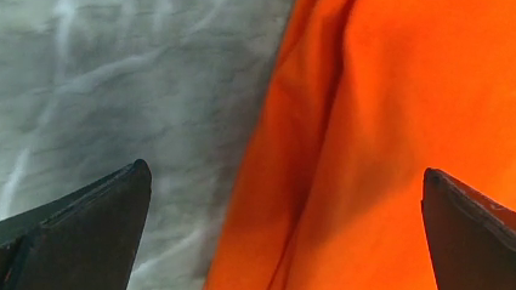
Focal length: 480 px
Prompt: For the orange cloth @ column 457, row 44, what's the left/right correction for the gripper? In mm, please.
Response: Right: 54 mm.

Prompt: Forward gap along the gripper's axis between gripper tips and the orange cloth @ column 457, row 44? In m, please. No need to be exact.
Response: 0.03 m.

